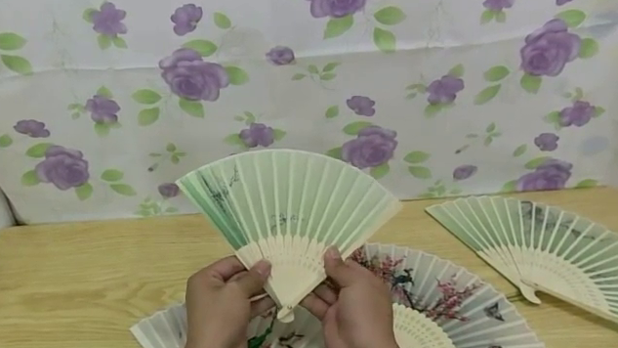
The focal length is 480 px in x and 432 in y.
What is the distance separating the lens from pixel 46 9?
52.9cm

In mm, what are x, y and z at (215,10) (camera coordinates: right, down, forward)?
(-107, -207, 541)

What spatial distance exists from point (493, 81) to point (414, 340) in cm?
37.8

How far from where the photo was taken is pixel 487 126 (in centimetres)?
70.2

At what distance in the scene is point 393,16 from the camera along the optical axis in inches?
22.54

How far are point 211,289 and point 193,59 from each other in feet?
1.01

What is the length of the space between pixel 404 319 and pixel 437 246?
0.15 m

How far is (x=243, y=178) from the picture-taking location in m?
0.52

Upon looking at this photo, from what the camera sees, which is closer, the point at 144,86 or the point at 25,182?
the point at 144,86

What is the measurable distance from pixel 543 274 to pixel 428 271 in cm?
14.8

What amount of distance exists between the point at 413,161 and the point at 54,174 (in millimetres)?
534

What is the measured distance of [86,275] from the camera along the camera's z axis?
65.6 cm

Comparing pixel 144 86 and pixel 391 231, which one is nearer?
pixel 144 86

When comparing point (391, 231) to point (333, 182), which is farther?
point (391, 231)

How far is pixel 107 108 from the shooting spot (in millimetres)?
616

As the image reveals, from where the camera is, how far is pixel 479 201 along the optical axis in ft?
2.57

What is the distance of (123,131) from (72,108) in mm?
73

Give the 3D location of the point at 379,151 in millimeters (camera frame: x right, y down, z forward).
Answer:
(103, -37, 718)

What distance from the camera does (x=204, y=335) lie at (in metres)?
0.43

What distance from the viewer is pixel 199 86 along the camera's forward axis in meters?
0.61

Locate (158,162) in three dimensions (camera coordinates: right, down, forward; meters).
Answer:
(-0.219, -0.019, 0.682)
